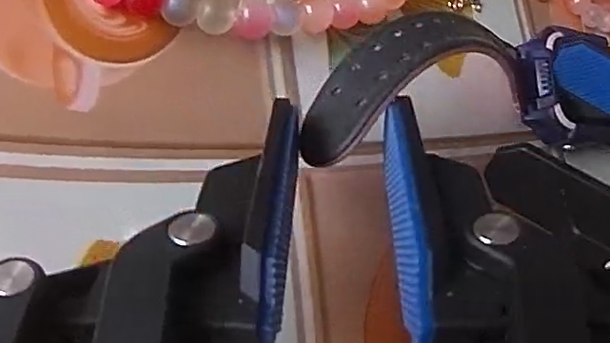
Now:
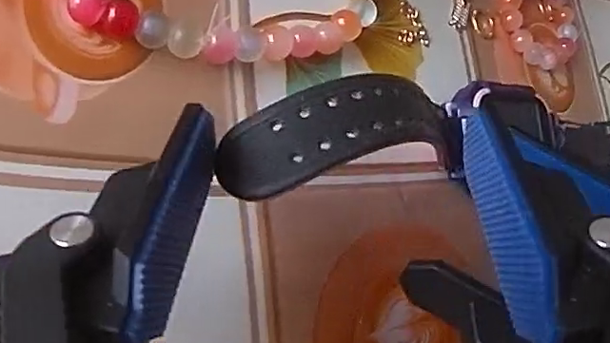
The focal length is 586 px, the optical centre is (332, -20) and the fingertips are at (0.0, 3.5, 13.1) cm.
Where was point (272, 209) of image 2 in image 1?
[318, 195]
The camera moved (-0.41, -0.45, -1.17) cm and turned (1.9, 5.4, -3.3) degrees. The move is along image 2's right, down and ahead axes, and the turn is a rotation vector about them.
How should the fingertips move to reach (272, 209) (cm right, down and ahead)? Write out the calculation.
In image 1: (318, 195)
Lens distortion: large, but it mostly cancels out here
Corrected for the turn = (318, 195) rotated by (-1.9, -5.4, 3.3) degrees = (249, 216)
Parallax in x = 249 - 272 = -23 px
Pixels from centre = 249 - 332 = -83 px
Depth = (focal length * move right - pixels from centre * move ahead) / parallax = (586 * (-0.41) - (-83) * (-1.17)) / (-23) = (-240.26 - 97.11) / (-23) = -337.37 / (-23) = 14.7 cm
Right of the camera ~ -1.6 cm
Down from the camera ~ 6.1 cm
From the fingertips = (right, down, depth) - fingertips = (-1.6, 6.1, 14.7) - (0.0, 3.5, 13.1) = (-1.6, 2.6, 1.6) cm
Would the fingertips close on that exact spot? no
